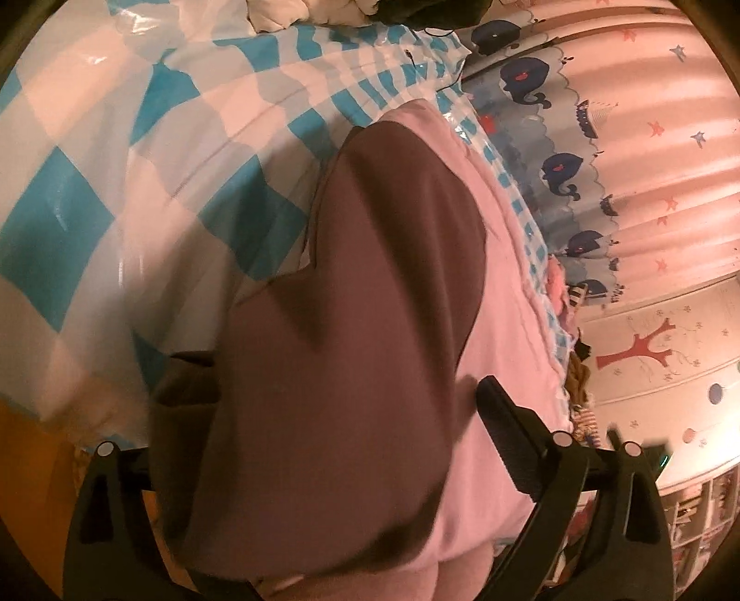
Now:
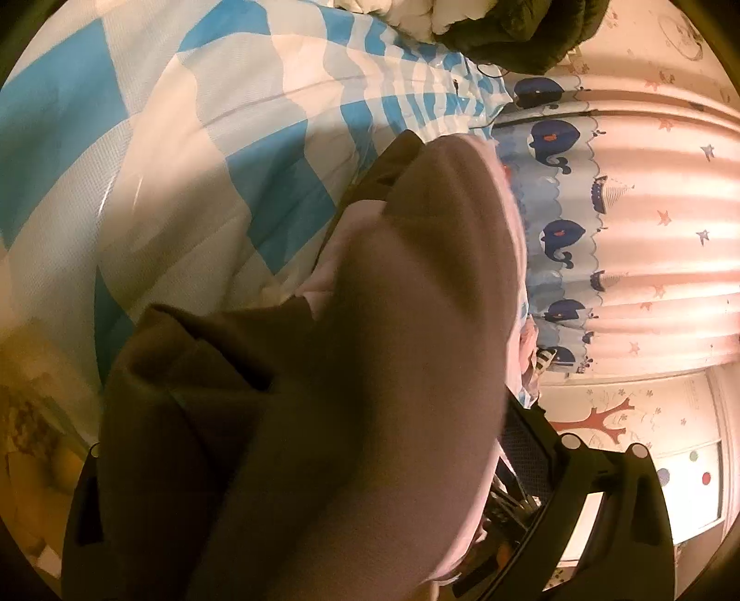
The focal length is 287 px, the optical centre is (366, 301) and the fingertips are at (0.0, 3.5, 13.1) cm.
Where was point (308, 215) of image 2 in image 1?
[284, 229]
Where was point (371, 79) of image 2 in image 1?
[312, 87]
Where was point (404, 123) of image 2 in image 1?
[362, 111]
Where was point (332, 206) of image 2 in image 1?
[303, 215]
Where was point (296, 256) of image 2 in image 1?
[282, 264]
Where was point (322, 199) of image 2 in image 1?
[292, 212]
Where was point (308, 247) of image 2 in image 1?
[289, 251]
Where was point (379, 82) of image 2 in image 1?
[323, 84]
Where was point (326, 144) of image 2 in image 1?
[284, 163]
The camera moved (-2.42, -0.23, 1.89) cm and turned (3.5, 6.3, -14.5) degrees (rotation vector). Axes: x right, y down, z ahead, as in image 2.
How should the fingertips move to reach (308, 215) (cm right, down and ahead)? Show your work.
In image 1: (284, 229)
Lens distortion: small
With the camera's turn undone = (284, 229) rotated by (-3.5, -6.3, 14.5) degrees = (270, 223)
Disparity in x = 270 - 308 = -38 px
Pixels from centre = 270 - 366 = -96 px
Depth = (focal length · move right - pixels from centre · move ahead) / disparity = (287 · (-2.42) - (-96) · 1.89) / (-38) = (-694.54 - (-181.44)) / (-38) = -513.1 / (-38) = 13.5 cm
Right of the camera ≈ -2.9 cm
Down from the camera ≈ -4.2 cm
From the fingertips = (right, down, depth) - fingertips = (-2.9, -4.2, 13.5) - (0.0, 3.5, 13.1) = (-2.9, -7.7, 0.4) cm
If I closed now, would that point be between the fingertips? no
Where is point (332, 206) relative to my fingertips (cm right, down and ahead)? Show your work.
In image 1: (303, 215)
Lens distortion: small
With the camera's turn undone = (303, 215) rotated by (-3.5, -6.3, 14.5) degrees = (293, 215)
Disparity in x = 293 - 332 = -39 px
Pixels from centre = 293 - 366 = -73 px
Depth = (focal length · move right - pixels from centre · move ahead) / disparity = (287 · (-2.42) - (-73) · 1.89) / (-39) = (-694.54 - (-137.97)) / (-39) = -556.57 / (-39) = 14.3 cm
Right of the camera ≈ -1.8 cm
Down from the camera ≈ -4.9 cm
From the fingertips = (right, down, depth) - fingertips = (-1.8, -4.9, 14.3) - (0.0, 3.5, 13.1) = (-1.8, -8.4, 1.2) cm
If I closed now, would that point be between the fingertips? no
